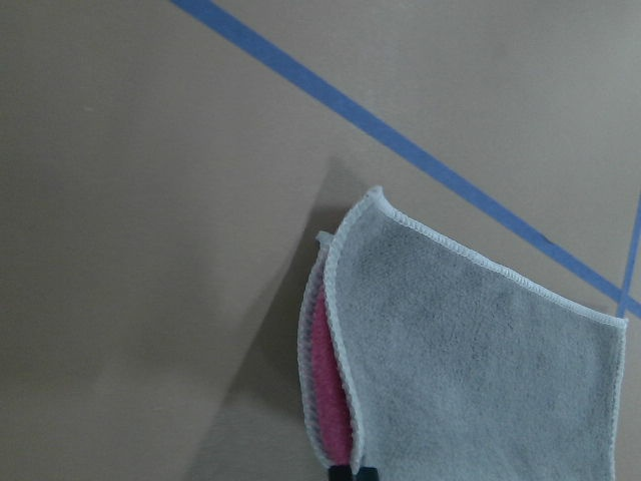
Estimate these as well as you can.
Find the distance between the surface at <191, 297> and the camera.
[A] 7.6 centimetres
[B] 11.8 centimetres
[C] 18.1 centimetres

C

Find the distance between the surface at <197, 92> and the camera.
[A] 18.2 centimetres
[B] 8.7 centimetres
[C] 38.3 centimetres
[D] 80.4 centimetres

A

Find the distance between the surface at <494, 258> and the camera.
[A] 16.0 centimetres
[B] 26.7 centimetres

B

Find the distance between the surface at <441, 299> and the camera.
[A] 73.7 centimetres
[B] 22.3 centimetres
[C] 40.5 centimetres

B

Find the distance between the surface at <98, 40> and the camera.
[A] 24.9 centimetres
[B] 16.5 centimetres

B

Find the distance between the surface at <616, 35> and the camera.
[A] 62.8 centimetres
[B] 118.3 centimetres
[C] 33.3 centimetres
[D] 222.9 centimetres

C

